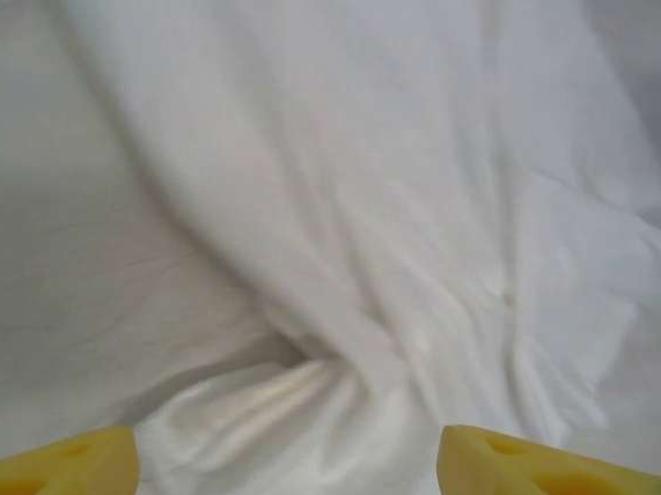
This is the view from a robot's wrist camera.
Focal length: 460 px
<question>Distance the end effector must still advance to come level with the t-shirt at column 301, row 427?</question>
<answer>9.2 cm</answer>
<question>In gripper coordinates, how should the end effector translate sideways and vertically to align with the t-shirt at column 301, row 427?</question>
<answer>0.8 cm right, 8.3 cm down</answer>
